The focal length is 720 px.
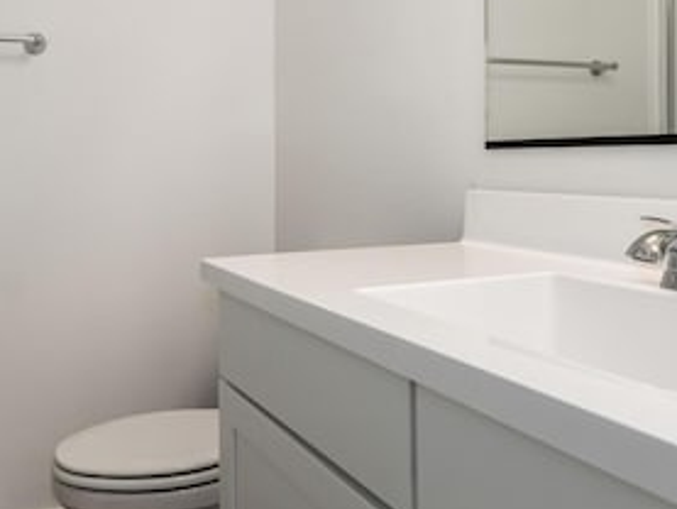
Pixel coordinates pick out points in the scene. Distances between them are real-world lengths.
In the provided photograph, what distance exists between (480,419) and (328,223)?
1.18 meters

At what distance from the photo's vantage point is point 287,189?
6.34 ft

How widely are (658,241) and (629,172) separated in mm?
220

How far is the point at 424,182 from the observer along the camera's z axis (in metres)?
1.45

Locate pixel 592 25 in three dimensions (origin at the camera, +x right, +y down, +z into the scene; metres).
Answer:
(0.38, -0.35, 1.15)

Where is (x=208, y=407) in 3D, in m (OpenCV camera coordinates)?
(-0.36, 0.40, 1.98)

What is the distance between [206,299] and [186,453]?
1.92 feet

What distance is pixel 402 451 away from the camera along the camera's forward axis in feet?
2.26

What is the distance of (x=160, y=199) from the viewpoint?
5.95 ft

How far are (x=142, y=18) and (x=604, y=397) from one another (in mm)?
1543

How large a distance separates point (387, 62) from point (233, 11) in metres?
0.57

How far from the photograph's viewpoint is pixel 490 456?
59cm

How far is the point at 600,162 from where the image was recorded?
3.72 ft

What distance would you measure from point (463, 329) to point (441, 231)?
0.73 meters

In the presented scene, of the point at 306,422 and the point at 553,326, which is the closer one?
the point at 306,422

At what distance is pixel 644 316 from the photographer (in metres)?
0.90

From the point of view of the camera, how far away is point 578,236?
111 centimetres

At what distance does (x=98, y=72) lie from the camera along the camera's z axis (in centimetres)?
168

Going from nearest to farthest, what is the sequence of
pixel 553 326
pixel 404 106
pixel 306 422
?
pixel 306 422
pixel 553 326
pixel 404 106

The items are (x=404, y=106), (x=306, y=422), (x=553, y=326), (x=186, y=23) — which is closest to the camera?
(x=306, y=422)

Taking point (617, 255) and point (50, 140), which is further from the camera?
point (50, 140)

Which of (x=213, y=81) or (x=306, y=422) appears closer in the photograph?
(x=306, y=422)

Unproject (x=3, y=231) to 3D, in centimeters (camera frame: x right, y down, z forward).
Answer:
(-80, -5, 163)
